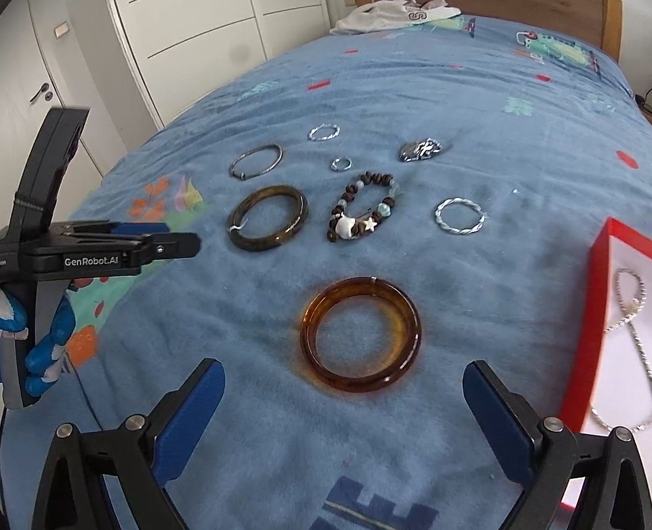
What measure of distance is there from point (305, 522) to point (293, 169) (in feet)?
1.011

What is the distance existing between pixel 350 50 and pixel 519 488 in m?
0.994

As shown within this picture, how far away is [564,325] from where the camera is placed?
0.136 meters

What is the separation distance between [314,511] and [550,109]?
60.3cm

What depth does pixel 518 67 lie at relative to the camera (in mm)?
503

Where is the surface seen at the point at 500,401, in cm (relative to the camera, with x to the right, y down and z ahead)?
(5.3, 4.2, 7.0)

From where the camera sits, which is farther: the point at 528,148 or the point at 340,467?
the point at 528,148

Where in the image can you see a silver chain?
(634, 334)

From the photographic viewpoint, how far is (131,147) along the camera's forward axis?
4.061 ft

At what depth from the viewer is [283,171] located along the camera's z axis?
11.93 inches

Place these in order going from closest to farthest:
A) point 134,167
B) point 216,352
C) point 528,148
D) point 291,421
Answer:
point 291,421
point 216,352
point 528,148
point 134,167

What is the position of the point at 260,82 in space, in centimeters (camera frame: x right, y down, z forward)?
(-16.7, -44.9, 60.2)

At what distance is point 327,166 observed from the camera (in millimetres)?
289

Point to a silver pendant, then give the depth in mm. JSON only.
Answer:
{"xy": [421, 149], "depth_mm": 275}

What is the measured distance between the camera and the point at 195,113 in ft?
2.001

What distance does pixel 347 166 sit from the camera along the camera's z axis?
282 mm

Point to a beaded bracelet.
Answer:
[365, 211]

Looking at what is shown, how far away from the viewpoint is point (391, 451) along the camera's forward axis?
12.8cm

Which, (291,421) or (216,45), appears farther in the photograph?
(216,45)

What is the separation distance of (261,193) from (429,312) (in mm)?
201

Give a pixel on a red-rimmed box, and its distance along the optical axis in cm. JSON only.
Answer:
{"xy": [592, 297], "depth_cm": 12.9}

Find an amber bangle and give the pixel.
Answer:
[360,333]

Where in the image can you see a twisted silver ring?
[459, 217]
